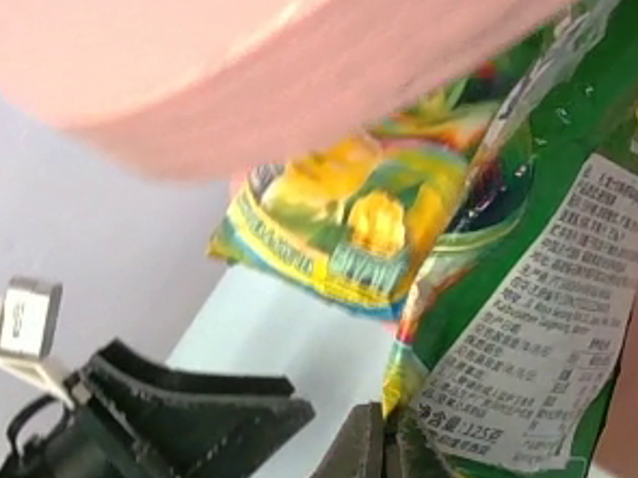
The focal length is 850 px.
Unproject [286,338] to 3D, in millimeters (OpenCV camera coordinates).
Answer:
(-25, 81, 687)

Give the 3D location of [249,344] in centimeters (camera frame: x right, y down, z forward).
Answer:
(-5.8, 9.1, 72.1)

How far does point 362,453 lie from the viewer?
112 millimetres

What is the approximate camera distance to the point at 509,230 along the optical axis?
0.136m

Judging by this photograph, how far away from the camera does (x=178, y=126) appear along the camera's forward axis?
0.317 feet

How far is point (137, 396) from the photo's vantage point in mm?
442

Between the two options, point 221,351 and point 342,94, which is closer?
point 342,94

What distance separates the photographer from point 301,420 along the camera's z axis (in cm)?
46.7

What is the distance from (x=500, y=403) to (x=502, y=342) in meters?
0.011

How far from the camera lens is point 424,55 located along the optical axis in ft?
0.259

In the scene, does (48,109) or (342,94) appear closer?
(342,94)

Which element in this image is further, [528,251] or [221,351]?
[221,351]

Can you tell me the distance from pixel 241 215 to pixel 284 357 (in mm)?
333

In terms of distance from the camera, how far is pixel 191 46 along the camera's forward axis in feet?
0.300

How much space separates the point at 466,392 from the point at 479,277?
2.0 cm

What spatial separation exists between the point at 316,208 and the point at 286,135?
23.4cm

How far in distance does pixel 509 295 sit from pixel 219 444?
34.0 cm

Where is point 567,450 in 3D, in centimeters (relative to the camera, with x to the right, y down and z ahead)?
(4.5, 3.9, 14.9)

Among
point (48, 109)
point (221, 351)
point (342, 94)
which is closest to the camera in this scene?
point (342, 94)

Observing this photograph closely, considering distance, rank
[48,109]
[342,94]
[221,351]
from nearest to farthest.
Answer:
[342,94] → [48,109] → [221,351]

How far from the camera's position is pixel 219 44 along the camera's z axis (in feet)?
0.283

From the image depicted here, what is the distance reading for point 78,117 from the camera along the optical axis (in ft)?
0.353
